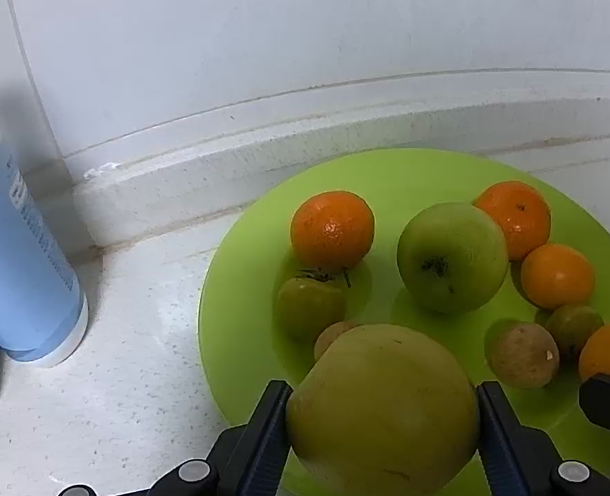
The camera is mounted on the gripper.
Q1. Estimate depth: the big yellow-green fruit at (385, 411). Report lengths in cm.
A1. 8.7 cm

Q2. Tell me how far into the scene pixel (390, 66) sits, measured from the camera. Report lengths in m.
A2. 0.244 m

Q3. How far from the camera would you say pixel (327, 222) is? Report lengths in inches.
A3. 7.5 in

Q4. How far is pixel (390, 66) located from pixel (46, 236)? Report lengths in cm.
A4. 21.4 cm

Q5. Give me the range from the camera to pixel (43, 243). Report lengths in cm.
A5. 17.1 cm

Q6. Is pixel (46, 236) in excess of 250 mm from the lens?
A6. no

